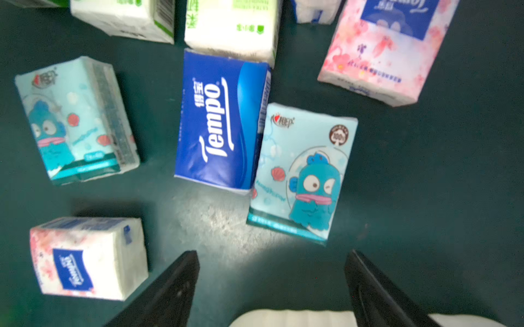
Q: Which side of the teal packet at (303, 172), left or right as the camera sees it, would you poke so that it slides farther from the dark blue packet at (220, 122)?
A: left
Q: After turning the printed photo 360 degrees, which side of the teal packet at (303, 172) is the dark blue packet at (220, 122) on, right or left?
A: left
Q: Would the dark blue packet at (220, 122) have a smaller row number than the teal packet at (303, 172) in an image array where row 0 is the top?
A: yes
